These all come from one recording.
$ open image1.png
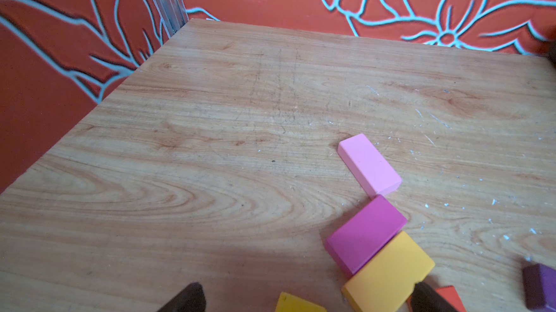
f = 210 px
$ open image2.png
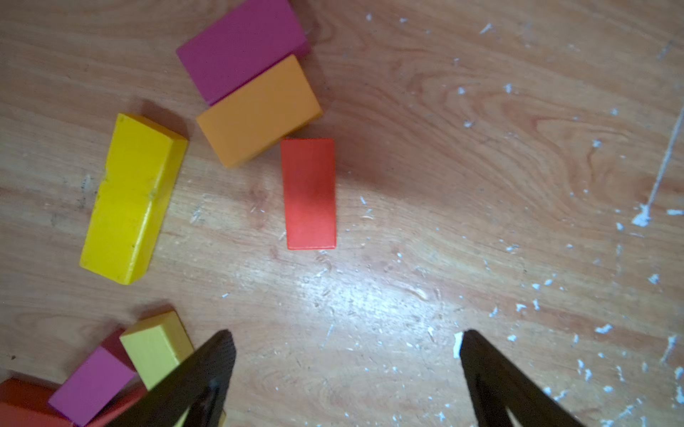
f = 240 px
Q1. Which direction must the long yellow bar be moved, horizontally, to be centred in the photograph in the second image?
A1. right

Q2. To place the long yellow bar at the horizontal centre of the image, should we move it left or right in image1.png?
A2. left

